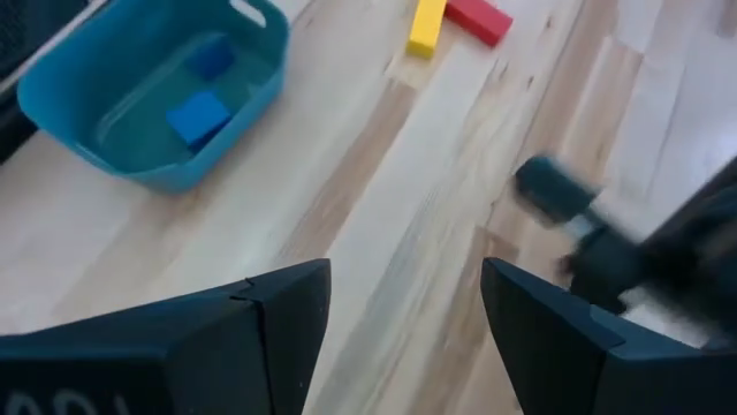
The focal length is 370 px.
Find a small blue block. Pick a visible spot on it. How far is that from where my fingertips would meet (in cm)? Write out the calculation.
Where the fingertips would meet: pixel (406, 276), depth ≈ 11.0 cm
Small blue block: pixel (200, 115), depth ≈ 26.3 cm
Ahead = object depth − fingertip depth = 26.3 − 11.0 = 15.3 cm
Right of the fingertips ≈ -13.1 cm
Down from the fingertips ≈ -8.7 cm
Distance = √(ahead² + right² + down²) = √(15.3² + (-13.1)² + (-8.7)²) = 21.9 cm
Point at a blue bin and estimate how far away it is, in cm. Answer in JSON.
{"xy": [113, 68], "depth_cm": 26.0}
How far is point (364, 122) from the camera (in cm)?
30.6
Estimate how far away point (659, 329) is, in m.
0.290
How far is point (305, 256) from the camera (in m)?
0.266
